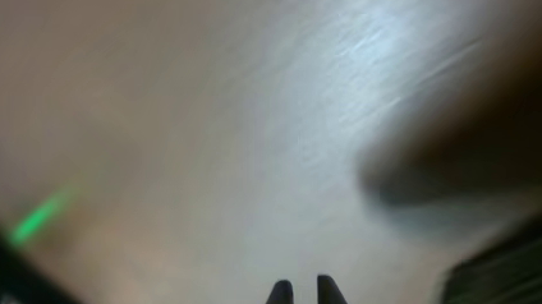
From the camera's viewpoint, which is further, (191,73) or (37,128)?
(37,128)

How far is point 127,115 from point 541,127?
0.110 m

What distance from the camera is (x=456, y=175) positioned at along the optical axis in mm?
82

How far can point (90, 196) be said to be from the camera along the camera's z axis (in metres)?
0.188

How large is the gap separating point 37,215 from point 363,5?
0.792ft

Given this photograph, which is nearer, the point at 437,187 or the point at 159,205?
the point at 437,187

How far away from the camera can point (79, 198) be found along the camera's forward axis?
195 millimetres

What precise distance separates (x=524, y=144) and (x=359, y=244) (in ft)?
0.172

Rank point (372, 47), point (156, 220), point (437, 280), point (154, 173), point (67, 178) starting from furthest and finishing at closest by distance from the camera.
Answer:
1. point (67, 178)
2. point (156, 220)
3. point (154, 173)
4. point (437, 280)
5. point (372, 47)

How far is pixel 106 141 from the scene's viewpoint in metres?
0.147

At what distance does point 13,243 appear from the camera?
0.329 meters

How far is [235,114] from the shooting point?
105 mm

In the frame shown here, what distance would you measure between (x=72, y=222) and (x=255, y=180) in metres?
0.149

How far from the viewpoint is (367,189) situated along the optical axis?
97mm

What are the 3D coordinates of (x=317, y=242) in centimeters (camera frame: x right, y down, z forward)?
(1.4, 2.6, 12.0)

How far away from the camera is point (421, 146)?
0.269 ft

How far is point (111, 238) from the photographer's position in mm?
207

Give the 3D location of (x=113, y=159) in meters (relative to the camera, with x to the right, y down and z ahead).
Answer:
(-0.057, 0.003, 0.154)

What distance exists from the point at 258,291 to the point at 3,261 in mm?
316

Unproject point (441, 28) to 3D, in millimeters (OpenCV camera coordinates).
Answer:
(28, -20, 66)

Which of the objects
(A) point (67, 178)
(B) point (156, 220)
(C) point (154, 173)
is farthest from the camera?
(A) point (67, 178)

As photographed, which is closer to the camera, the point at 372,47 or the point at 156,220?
the point at 372,47

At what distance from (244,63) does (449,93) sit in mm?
44
